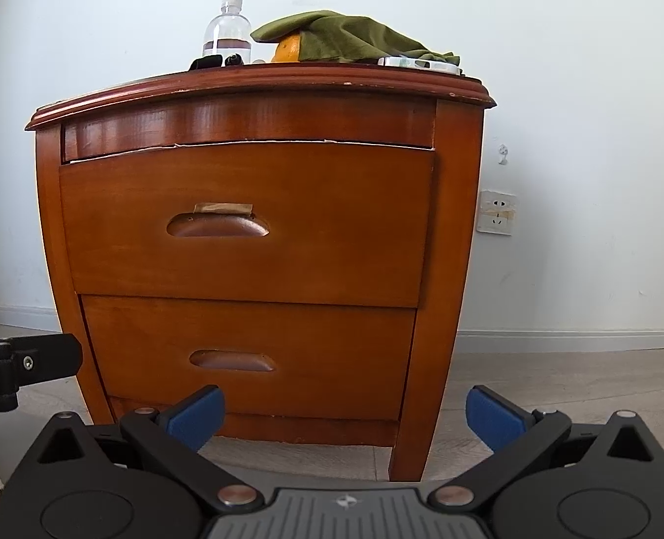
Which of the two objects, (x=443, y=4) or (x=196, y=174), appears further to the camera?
(x=443, y=4)

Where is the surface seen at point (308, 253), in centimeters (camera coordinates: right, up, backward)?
(-2.2, 1.5, -33.9)

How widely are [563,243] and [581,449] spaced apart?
2.826 feet

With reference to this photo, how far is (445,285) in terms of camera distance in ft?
1.15

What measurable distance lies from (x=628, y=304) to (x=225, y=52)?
115.4 centimetres

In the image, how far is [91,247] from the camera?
33.6cm

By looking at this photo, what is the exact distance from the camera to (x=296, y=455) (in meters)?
0.55

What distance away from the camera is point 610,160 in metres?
0.67

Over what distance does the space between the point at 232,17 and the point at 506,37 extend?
605 millimetres

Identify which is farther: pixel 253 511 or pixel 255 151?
pixel 255 151

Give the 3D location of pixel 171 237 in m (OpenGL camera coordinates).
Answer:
(-0.161, 0.034, -0.335)

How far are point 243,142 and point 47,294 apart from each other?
0.96 meters

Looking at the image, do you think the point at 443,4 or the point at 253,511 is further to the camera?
the point at 443,4

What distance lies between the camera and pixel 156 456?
0.197 feet

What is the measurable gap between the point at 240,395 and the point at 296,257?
182mm

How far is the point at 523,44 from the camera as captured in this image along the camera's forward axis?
611 millimetres

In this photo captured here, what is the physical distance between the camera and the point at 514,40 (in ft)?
2.00

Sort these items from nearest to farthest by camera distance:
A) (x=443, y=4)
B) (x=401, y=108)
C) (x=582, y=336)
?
(x=401, y=108)
(x=443, y=4)
(x=582, y=336)

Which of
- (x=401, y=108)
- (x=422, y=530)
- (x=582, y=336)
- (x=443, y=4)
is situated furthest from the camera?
(x=582, y=336)

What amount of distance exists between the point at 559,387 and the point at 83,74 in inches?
56.79

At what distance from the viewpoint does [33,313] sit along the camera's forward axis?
2.802 feet

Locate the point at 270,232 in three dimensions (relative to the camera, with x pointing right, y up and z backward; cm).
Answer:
(-5.7, 3.5, -33.3)

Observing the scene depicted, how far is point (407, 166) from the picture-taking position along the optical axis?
313 mm
